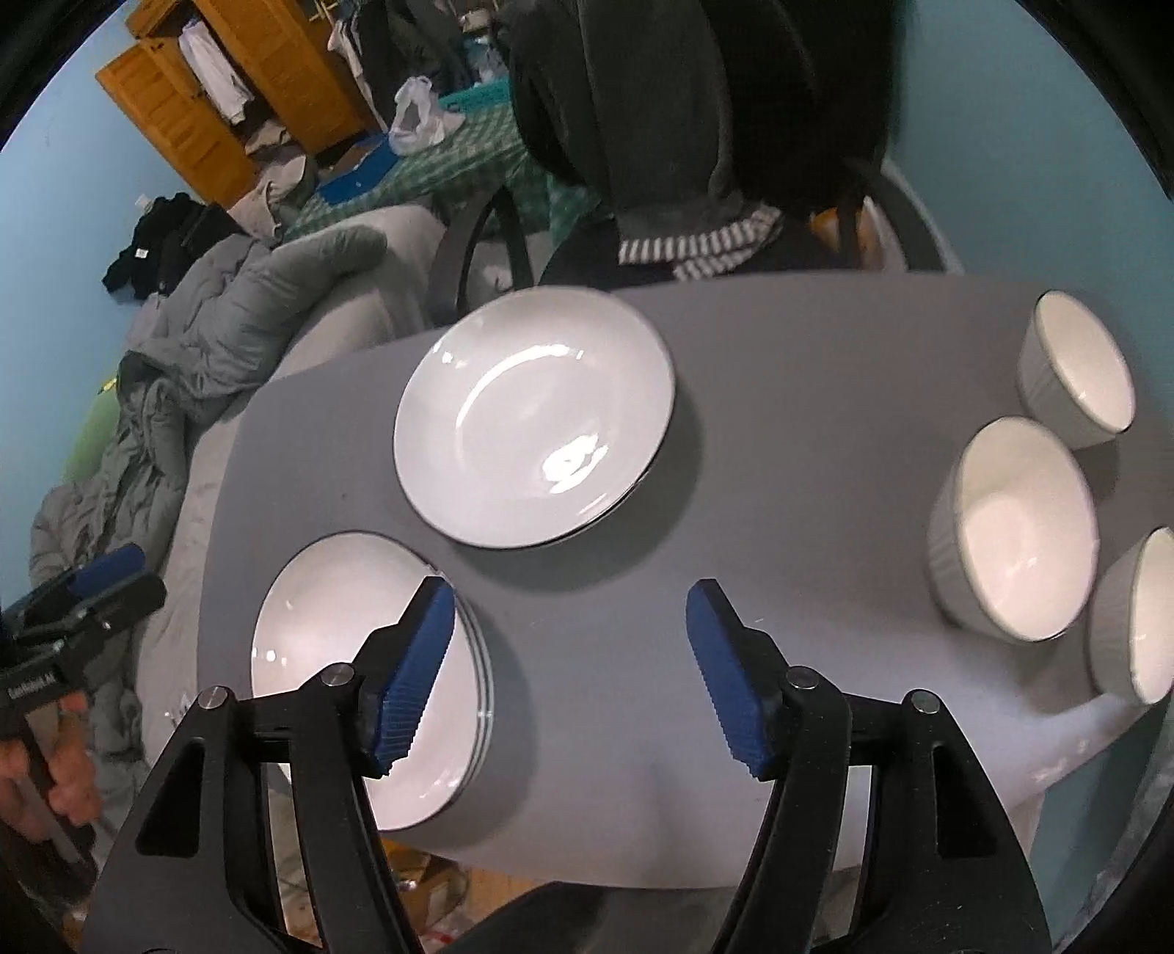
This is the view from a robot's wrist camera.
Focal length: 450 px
Query: How far into the scene is the large white plate at (527,422), counting from the camera? Measure in millimeters. Answer in JSON.
Result: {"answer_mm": 284}
Query: In this image, is the large white plate at (527,422) narrower than 100 mm? Answer in JSON.
Result: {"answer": false}
